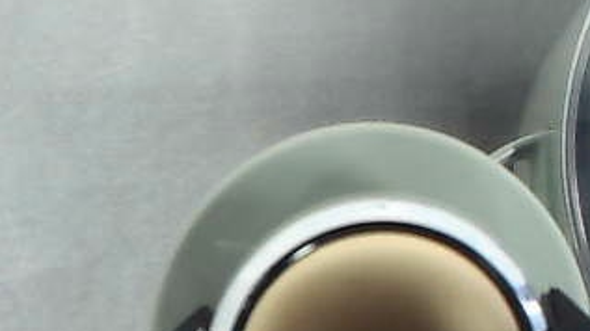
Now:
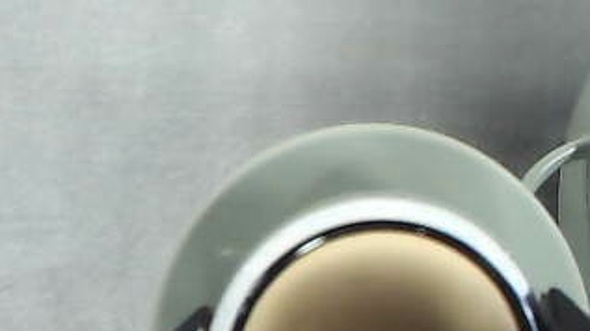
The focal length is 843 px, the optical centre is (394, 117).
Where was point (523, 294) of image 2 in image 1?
moved
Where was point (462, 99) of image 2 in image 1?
[417, 104]
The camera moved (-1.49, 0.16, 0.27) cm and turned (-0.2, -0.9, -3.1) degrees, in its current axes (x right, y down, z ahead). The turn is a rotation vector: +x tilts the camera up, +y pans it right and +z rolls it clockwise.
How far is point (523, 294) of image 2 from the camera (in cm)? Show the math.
Match in image 1: it moved, so can't triangulate
Depth by eye ≈ 11.0 cm
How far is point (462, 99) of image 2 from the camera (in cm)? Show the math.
Match in image 1: (417, 104)
Lens distortion: small
With the camera's turn undone = (417, 104) rotated by (0.2, 0.9, 3.1) degrees = (431, 103)
Disparity in x = 431 − 462 = -31 px
Pixels from centre = 431 − 394 = 37 px
Depth = (focal length × move right − pixels from centre × move ahead) / disparity = (843 × (-1.49) − 37 × 0.27) / (-31) = (-1256.07 − 9.99) / (-31) = -1266.06 / (-31) = 40.8 cm
